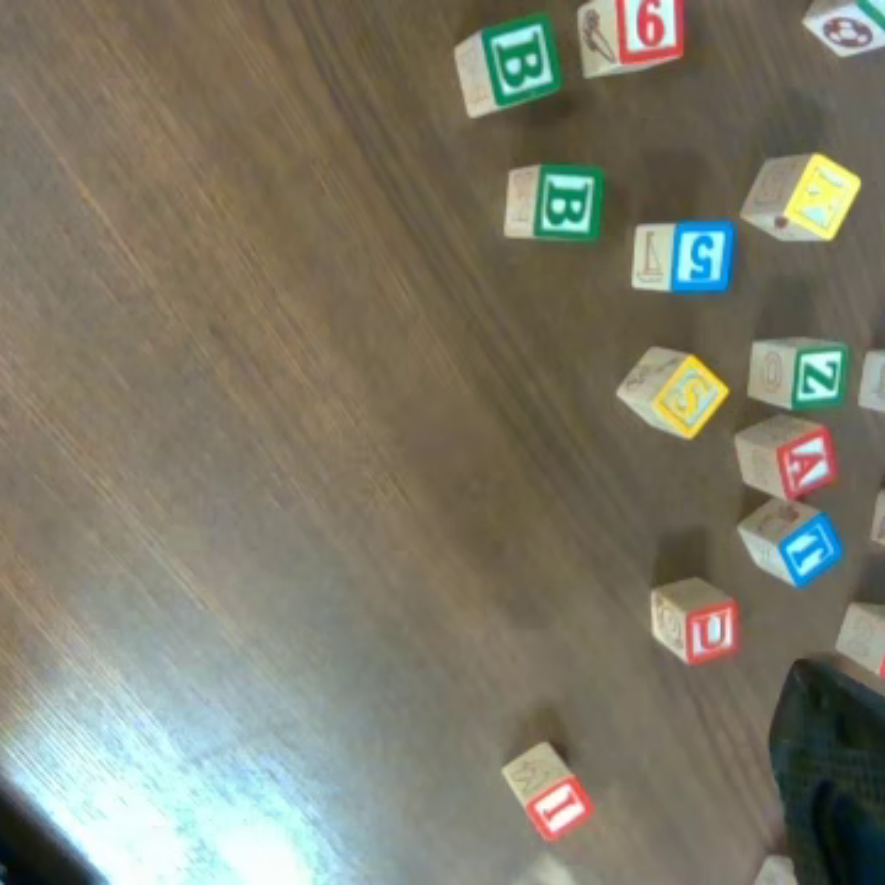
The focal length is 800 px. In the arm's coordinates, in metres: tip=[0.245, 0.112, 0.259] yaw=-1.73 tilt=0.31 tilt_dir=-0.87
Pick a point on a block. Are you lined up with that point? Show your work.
Block: pixel (669, 389)
Spot straight below the gripper: (205, 386)
Gap right in the image ~ 0.211 m
Gap up in the image ~ -0.002 m
Image right, in the arm's axes = (cos(yaw), sin(yaw)) = (cos(-1.73), sin(-1.73)) = (-0.159, -0.987)
Image up, in the arm's axes = (-sin(yaw), cos(yaw)) = (0.987, -0.159)
Move = gap right * image right + gap up * image up = 0.211 * (-0.159, -0.987) + (-0.002) * (0.987, -0.159) = (-0.036, -0.208) m
Target = tip + move = (0.245, 0.112) + (-0.036, -0.208) = (0.209, -0.096) m
Length of the move = sqrt((-0.036)**2 + (-0.208)**2) = 0.211 m
Lined up (within 0.02 m)? 0.211 >= 0.02, so no
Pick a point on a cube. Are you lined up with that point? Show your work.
Cube: pixel (807, 188)
Spot straight below the gripper: (205, 386)
Gap right in the image ~ 0.269 m
Gap up in the image ~ 0.091 m
Image right, in the arm's axes = (cos(yaw), sin(yaw)) = (cos(-1.73), sin(-1.73)) = (-0.159, -0.987)
Image up, in the arm's axes = (-sin(yaw), cos(yaw)) = (0.987, -0.159)
Move = gap right * image right + gap up * image up = 0.269 * (-0.159, -0.987) + 0.091 * (0.987, -0.159) = (0.047, -0.280) m
Target = tip + move = (0.245, 0.112) + (0.047, -0.280) = (0.292, -0.168) m
Length of the move = sqrt(0.047**2 + (-0.280)**2) = 0.284 m
Lined up (within 0.02 m)? 0.284 >= 0.02, so no
